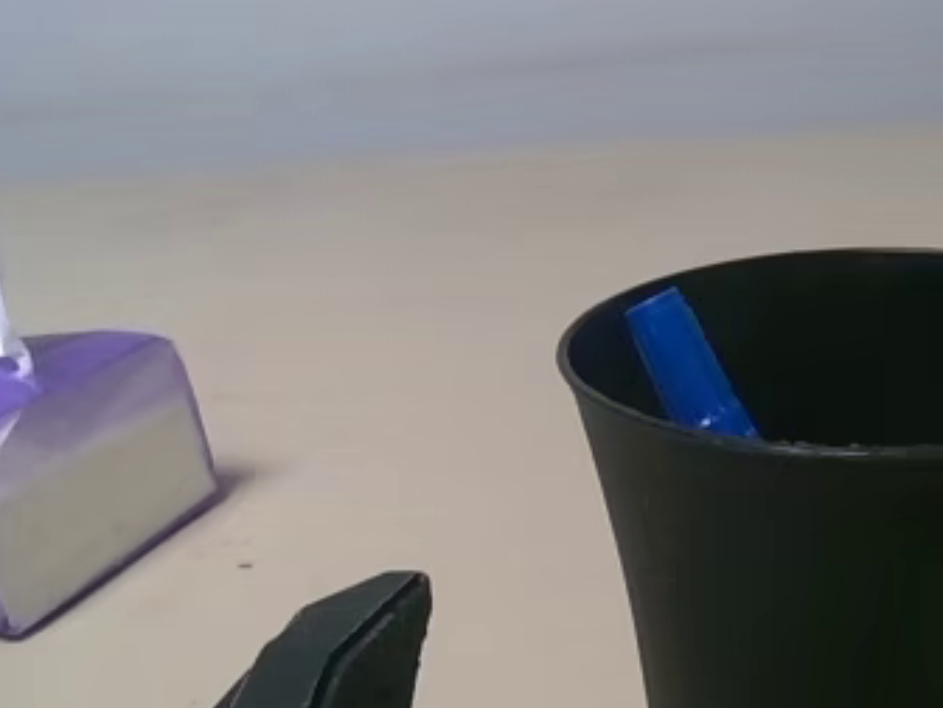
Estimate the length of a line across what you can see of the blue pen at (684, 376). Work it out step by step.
Actual size ≈ 1.1 cm
Endpoints: (655, 392), (717, 359)
Size in the image = sqrt((717 - 655)^2 + (392 - 359)^2) = 70 px
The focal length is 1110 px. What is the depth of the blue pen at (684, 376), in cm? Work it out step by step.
Distance = focal length * actual size / size in the image = 1110 * 1.1 / 70 = 17.4 cm
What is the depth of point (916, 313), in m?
0.183
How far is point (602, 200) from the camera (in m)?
0.803
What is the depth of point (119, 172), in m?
1.504
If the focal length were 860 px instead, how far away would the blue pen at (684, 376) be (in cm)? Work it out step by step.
Distance = focal length * actual size / size in the image = 860 * 1.1 / 70 = 13.5 cm
